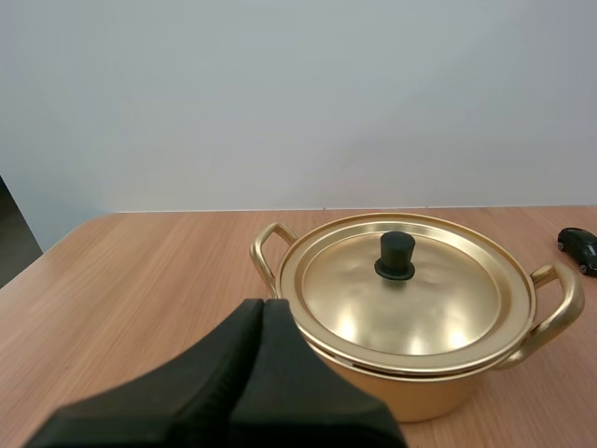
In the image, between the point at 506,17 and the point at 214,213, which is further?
the point at 214,213

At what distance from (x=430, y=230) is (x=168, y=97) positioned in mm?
337

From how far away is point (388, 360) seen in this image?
187mm

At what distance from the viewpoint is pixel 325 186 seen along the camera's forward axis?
0.479m

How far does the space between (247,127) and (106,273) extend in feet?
0.757

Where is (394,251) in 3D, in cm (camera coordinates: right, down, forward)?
(5.7, 1.8, 23.2)

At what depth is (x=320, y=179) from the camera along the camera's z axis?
475mm

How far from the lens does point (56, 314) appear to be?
1.106 feet

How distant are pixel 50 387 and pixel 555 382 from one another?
364mm

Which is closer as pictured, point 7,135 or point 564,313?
point 564,313

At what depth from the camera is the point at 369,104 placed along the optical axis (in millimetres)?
423

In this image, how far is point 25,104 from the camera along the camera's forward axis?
0.445 m

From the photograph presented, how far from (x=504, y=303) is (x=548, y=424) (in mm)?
81

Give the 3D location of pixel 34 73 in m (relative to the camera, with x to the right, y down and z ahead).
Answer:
(-0.319, -0.177, 0.425)

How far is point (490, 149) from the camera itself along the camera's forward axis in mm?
441

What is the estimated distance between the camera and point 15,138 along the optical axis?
469 mm

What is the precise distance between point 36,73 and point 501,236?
0.576 m

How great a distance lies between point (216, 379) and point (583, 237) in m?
0.425

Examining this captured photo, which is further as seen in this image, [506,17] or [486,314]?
[506,17]

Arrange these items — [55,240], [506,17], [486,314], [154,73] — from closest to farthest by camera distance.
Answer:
[486,314]
[506,17]
[154,73]
[55,240]

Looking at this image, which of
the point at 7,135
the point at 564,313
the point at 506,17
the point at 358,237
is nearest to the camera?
the point at 564,313

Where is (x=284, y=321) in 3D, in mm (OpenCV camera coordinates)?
(-6, 28, 102)

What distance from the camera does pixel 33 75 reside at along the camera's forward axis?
1.396 feet
